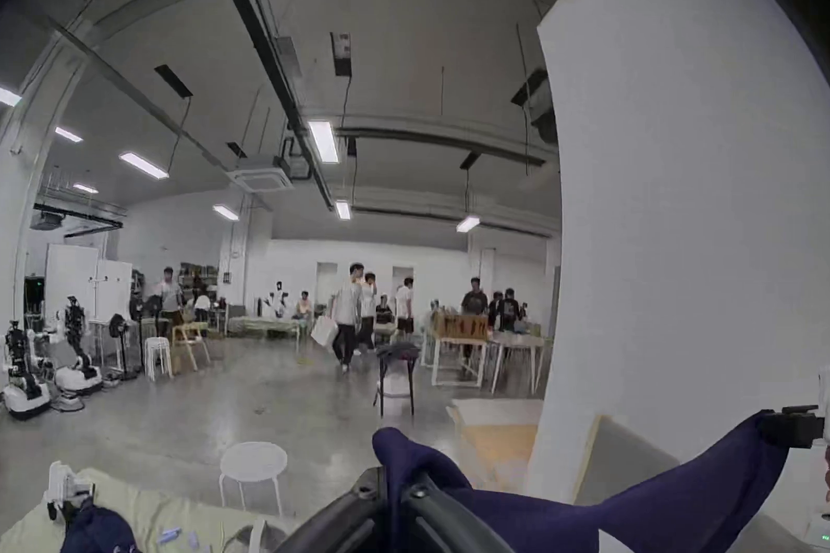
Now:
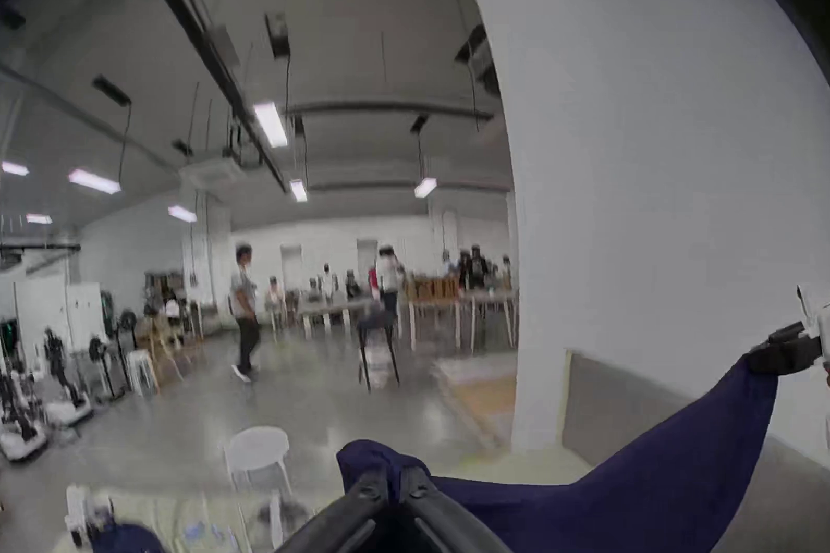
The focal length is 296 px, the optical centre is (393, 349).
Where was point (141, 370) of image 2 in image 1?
[157, 356]
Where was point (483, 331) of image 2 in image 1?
[506, 375]
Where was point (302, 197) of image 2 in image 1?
[346, 216]
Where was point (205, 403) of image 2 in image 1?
[215, 402]
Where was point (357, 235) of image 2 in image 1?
[395, 262]
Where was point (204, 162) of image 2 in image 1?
[254, 166]
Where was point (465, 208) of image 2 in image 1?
[504, 249]
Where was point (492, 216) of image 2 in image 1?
[531, 261]
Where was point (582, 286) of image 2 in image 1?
[619, 348]
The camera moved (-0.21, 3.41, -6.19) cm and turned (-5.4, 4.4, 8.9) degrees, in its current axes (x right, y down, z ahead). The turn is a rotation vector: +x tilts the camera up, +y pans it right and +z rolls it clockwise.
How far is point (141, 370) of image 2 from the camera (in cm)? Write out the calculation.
In image 1: (157, 356)
Lens distortion: too large to triangulate
Depth by eye: about 311.2 cm
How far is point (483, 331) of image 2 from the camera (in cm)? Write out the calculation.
In image 1: (506, 375)
Lens distortion: small
Corrected for the turn = (506, 375) rotated by (5.4, -4.4, -8.9) degrees = (481, 331)
Disparity in x = 481 - 483 = -2 px, too small to triangulate
Depth by eye: about 495.2 cm
